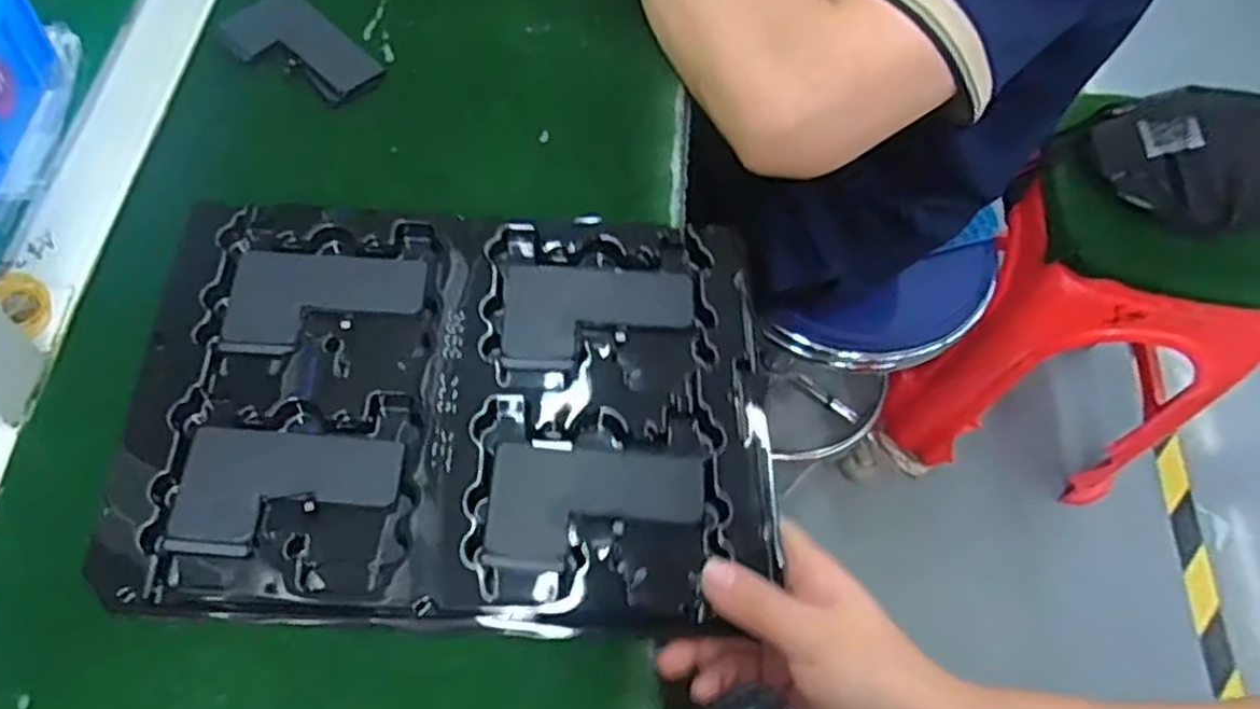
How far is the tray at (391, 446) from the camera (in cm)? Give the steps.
Edges: (125, 415), (771, 455)
True size ≈ 30.8 cm
Apparent size = √((771 − 125)² + (455 − 415)²) = 647 px
Focal length ≈ 810 px
Distance from the camera = focal length × true size ÷ apparent size = 810 × 30.8 ÷ 647 = 38.6 cm
